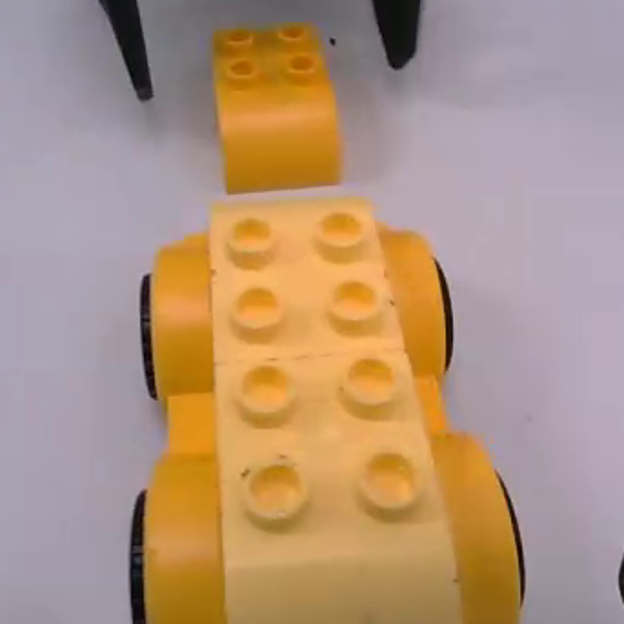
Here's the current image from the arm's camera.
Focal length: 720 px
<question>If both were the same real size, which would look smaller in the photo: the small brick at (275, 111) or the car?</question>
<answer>the small brick</answer>
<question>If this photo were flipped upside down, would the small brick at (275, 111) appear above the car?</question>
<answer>no</answer>
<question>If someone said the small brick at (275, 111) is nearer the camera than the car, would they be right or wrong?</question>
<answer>wrong</answer>
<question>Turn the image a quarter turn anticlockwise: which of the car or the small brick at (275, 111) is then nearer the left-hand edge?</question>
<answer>the small brick</answer>
